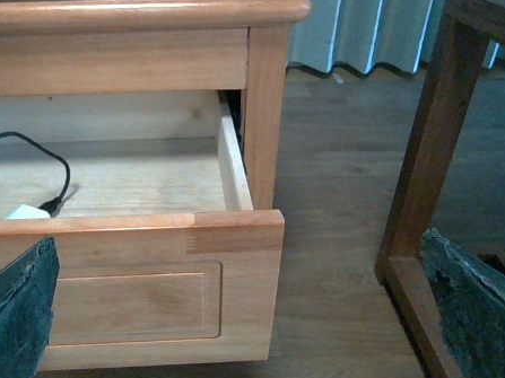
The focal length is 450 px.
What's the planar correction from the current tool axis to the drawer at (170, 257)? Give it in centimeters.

The gripper should go 2.6 cm left and 13.4 cm down.

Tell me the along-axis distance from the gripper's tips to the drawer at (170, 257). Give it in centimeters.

13.6 cm or so.

